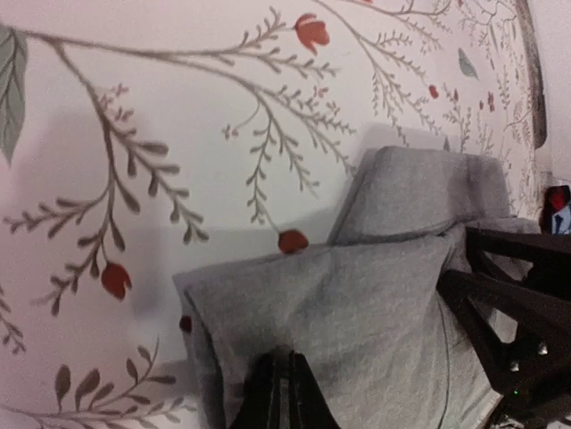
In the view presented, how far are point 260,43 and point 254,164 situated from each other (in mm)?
39

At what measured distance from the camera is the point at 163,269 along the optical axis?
0.080 metres

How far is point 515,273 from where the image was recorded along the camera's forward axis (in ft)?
0.518

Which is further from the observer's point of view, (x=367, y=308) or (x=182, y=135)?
(x=367, y=308)

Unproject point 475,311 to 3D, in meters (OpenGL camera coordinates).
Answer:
(0.098, -0.051, -0.127)

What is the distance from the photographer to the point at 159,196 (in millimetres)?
77

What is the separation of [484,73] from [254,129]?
0.644 feet

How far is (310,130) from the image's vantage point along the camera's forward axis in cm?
10.0

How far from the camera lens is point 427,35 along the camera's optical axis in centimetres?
13.3

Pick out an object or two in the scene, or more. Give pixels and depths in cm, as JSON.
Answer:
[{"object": "grey cloth", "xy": [358, 304], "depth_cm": 10.3}]

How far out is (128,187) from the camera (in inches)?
2.85

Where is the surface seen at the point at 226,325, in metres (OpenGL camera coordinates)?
(-0.017, -0.034, -0.085)

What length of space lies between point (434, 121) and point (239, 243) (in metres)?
0.117

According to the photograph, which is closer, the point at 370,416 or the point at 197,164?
the point at 197,164

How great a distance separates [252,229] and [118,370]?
62mm

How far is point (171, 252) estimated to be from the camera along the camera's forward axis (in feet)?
0.264

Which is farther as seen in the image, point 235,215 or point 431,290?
point 431,290

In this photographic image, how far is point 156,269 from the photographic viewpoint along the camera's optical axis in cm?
7.9
